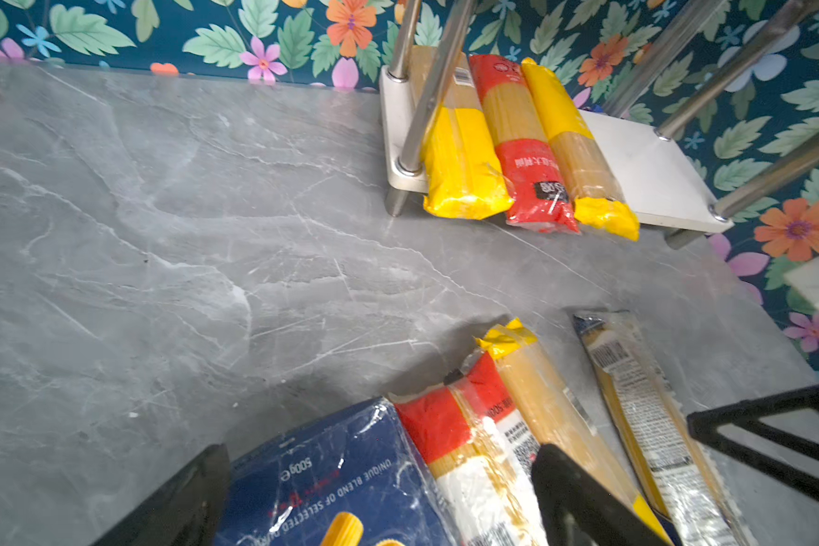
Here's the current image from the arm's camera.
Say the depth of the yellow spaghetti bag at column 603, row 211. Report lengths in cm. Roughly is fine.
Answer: 33 cm
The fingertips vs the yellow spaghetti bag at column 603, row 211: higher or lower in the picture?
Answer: lower
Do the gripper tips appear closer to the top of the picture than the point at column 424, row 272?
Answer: no
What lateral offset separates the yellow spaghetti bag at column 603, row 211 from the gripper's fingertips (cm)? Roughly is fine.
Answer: right by 23 cm
